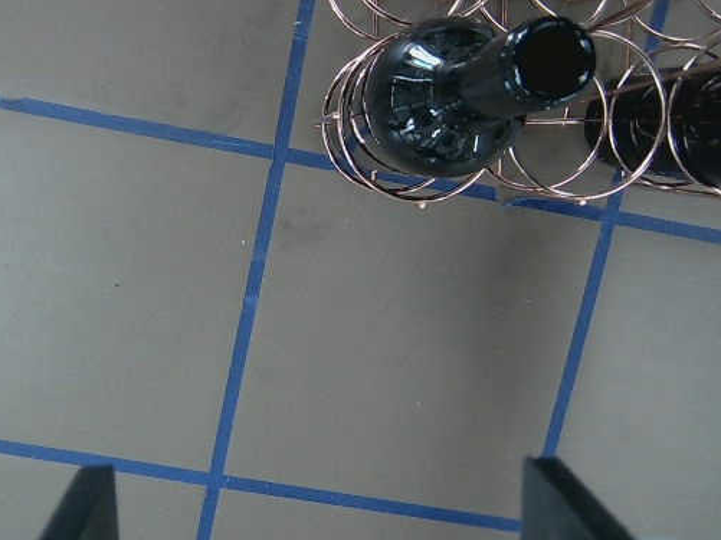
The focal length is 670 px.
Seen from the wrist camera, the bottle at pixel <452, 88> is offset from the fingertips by 6.1 cm right.
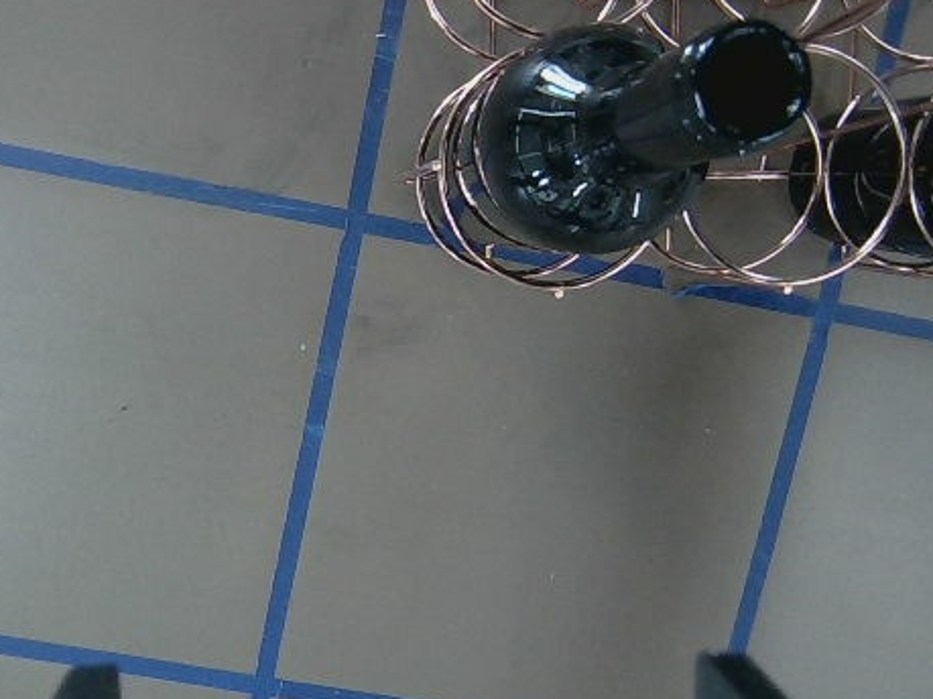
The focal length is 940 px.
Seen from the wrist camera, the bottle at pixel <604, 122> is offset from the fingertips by 6.2 cm right.
